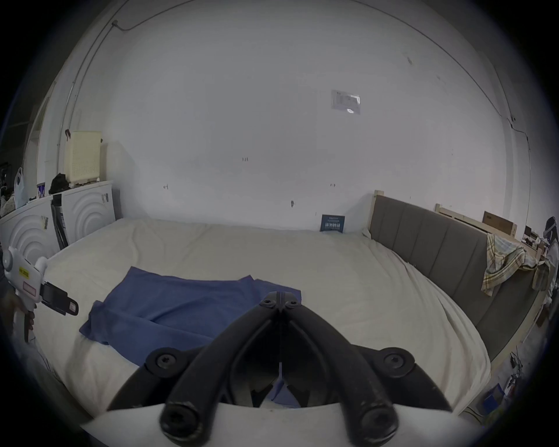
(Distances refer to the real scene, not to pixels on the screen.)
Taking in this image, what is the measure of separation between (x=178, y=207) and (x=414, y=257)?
1.532m

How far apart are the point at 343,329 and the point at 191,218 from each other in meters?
1.195

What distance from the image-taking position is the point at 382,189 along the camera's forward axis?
1.110m

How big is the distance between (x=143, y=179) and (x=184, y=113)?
0.634 meters

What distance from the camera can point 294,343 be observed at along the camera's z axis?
73mm

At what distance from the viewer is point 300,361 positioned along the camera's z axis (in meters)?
0.067

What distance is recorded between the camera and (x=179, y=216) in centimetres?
114.2

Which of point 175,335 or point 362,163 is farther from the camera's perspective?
point 362,163

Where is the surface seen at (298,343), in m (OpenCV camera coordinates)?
(0.010, 0.061, 0.069)

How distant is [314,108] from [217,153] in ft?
2.411

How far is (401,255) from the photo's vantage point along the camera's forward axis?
69.4 cm

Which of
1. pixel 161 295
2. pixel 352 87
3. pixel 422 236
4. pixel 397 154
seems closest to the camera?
pixel 161 295

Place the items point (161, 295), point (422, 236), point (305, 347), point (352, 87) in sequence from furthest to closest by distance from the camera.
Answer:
point (352, 87)
point (422, 236)
point (161, 295)
point (305, 347)

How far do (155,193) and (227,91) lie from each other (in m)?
0.958

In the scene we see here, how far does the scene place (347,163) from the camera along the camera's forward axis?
105.8 cm

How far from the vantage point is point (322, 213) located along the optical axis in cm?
115.8

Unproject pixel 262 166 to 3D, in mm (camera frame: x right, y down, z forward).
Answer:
(-116, -387, 1060)

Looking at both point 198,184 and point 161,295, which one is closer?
point 161,295

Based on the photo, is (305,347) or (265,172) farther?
(265,172)

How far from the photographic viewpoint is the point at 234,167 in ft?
3.466

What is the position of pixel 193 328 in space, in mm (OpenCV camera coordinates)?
(-218, 266, 329)

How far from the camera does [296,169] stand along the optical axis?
1.070 m

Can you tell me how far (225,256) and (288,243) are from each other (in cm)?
35.2
